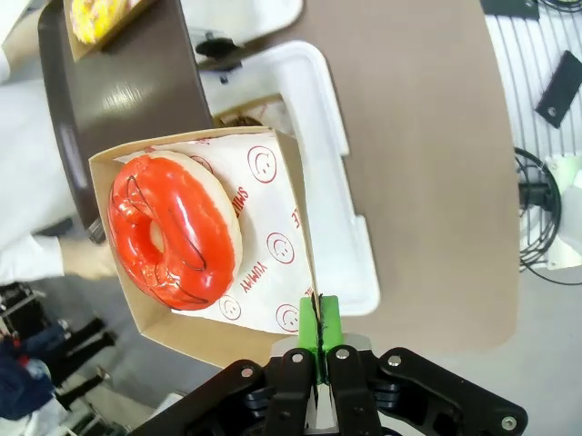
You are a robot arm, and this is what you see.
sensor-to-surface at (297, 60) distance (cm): 45.2
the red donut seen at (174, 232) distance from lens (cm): 14.7
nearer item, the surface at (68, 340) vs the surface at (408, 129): surface at (408, 129)
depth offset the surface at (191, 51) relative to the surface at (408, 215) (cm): -20.3
